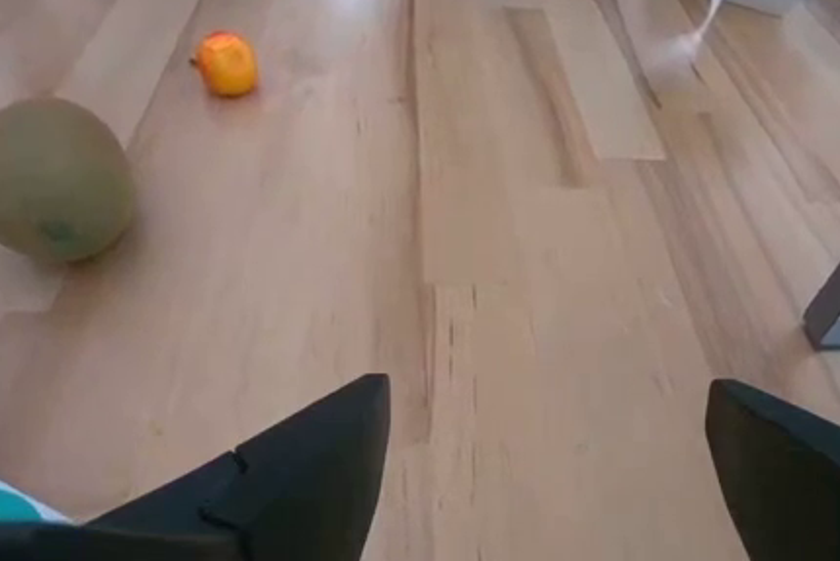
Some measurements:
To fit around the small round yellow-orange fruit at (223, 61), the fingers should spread three centimetres.
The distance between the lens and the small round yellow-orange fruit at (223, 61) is thirty-two centimetres.
